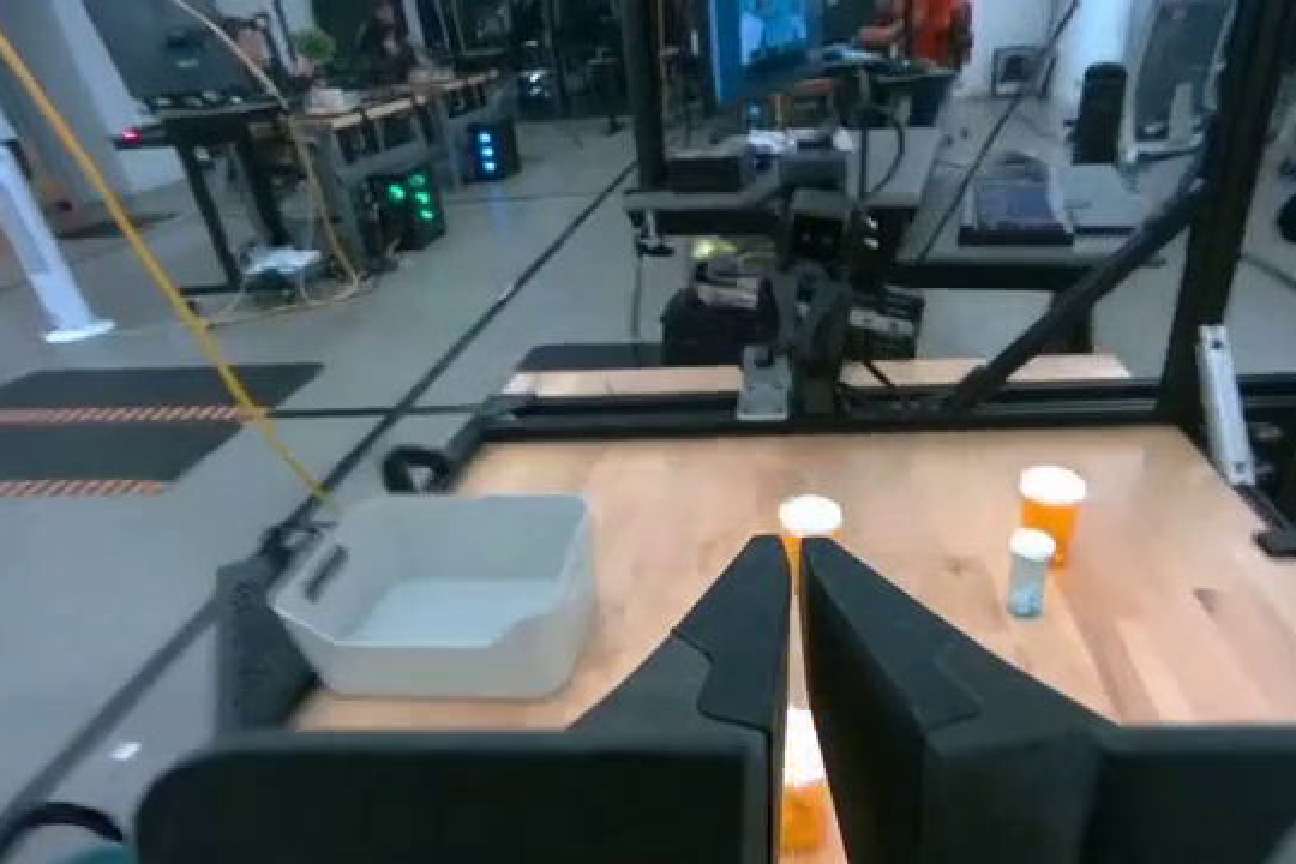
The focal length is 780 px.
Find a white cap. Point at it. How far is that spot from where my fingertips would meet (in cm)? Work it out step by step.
Where the fingertips would meet: pixel (796, 576), depth ≈ 11.0 cm
White cap: pixel (1050, 483), depth ≈ 58.3 cm
Ahead = object depth - fingertip depth = 58.3 - 11.0 = 47.3 cm
Right of the fingertips ≈ 23.5 cm
Down from the fingertips ≈ 1.3 cm
Straight-line distance = √(ahead² + right² + down²) = √(47.3² + 23.5² + 1.3²) = 52.8 cm
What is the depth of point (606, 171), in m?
5.623
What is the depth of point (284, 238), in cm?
410.6
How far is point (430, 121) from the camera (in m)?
4.950
